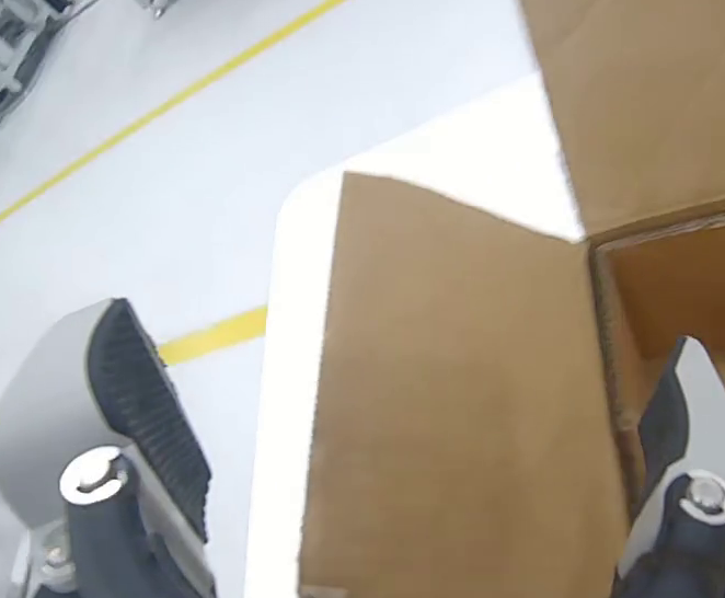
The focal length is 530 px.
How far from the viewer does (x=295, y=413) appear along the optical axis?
1.640 feet

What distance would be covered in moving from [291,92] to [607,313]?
2051mm

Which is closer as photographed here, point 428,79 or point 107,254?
point 428,79

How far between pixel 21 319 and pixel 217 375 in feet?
4.681

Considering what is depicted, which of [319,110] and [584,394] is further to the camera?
[319,110]

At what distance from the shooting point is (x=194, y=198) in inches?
82.88

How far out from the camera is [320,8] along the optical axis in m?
2.254

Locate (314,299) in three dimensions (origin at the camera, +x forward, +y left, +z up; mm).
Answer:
(554, 49, -1)

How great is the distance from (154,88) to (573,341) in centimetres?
308.4

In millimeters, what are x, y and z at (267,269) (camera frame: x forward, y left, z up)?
(1668, 292, 90)

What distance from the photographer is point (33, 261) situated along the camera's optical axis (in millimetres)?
2683

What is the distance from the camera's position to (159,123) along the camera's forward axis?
2.605 meters

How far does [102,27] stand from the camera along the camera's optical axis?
3858mm

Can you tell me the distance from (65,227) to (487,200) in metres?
2.690

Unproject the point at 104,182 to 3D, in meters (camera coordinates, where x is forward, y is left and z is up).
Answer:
(2.631, 1.243, 0.563)

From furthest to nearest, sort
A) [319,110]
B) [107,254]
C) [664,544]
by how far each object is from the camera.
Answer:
[107,254], [319,110], [664,544]

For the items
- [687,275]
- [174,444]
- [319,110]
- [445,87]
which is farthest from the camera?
[319,110]

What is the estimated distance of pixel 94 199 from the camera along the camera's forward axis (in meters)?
2.607

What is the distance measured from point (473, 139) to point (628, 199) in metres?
0.336

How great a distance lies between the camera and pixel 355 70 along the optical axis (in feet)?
6.250

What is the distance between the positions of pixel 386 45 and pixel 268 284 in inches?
37.89

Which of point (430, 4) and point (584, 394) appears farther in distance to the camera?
point (430, 4)

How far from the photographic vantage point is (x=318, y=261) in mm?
579
